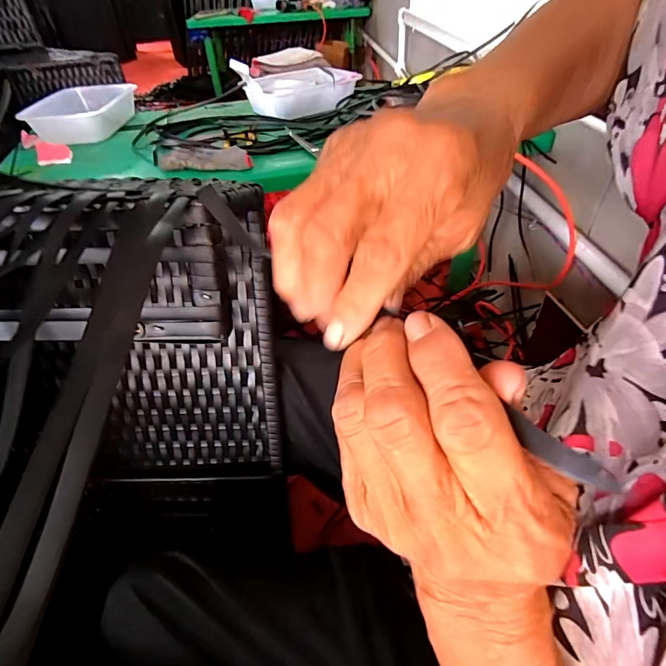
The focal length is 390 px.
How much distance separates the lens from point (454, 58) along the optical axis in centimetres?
106.5

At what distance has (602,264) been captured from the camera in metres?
0.741

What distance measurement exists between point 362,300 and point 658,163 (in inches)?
8.46

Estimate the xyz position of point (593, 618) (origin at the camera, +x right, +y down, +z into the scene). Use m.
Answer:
(0.112, 0.123, 0.172)

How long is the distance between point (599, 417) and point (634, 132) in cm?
18.8

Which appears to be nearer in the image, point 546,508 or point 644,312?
point 546,508

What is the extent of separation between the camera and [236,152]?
81.8 centimetres

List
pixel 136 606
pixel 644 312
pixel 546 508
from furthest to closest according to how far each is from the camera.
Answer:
pixel 136 606 > pixel 644 312 > pixel 546 508

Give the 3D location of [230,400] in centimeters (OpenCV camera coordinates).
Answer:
(-12.4, 8.1, 46.3)

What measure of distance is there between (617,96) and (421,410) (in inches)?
10.85

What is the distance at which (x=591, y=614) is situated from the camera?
172 millimetres

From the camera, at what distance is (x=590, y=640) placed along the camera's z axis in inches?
6.72

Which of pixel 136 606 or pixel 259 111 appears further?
pixel 259 111

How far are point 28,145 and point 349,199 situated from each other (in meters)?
1.194

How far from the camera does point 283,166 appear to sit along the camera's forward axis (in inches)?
31.33

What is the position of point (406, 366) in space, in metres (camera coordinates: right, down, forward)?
(0.022, 0.011, 0.123)

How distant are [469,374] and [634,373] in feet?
0.421

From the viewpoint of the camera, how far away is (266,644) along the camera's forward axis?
0.963ft

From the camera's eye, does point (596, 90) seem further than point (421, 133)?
Yes

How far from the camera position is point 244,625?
304 mm

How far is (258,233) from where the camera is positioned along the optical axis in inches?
14.79

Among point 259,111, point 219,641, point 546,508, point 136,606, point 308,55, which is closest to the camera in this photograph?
point 546,508
